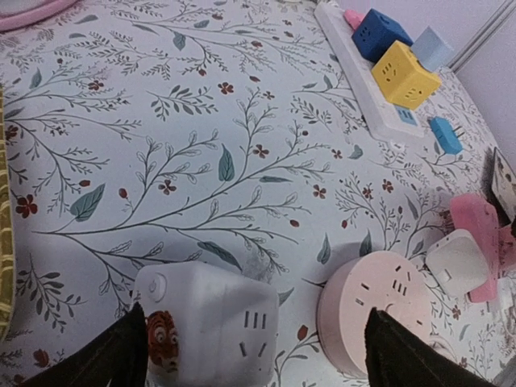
In the gripper's own coordinates, how far up or down is the yellow cube located at (405, 84) from its approach axis? (Unit: cm) A rough figure will do.
Answer:
8 centimetres up
Is the white socket block located at (455, 260) located on the left relative to the gripper in this image? Yes or no?
Answer:
no
Can you tell how far the white socket block located at (455, 260) is from the camera? (Unit: cm) A rough figure will do.
Answer:
roughly 21 centimetres
